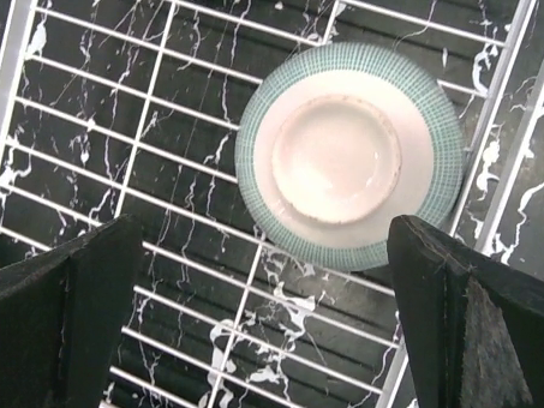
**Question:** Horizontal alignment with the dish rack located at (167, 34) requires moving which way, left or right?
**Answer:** left

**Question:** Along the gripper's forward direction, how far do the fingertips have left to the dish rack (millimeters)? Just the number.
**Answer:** 171

